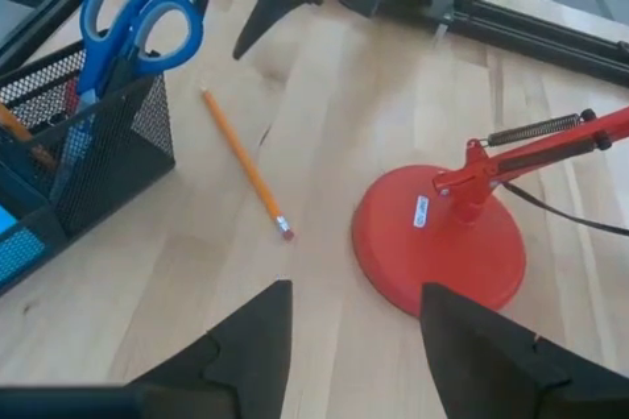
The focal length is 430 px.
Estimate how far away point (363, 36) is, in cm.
53.0
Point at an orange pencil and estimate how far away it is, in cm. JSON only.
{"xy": [261, 189], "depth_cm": 36.4}
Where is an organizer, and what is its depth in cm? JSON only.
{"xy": [59, 178], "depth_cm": 27.0}
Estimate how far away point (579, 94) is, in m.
0.567
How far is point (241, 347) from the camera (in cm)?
7.2
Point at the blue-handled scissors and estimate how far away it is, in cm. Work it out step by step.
Position in the image: (120, 44)
Opposite edges: (86, 52), (194, 52)
Size in the image = 194 − 86 = 108 px
True size ≈ 7.0 cm
Distance = focal length × true size ÷ size in the image = 430 × 7.0 ÷ 108 = 27.9 cm
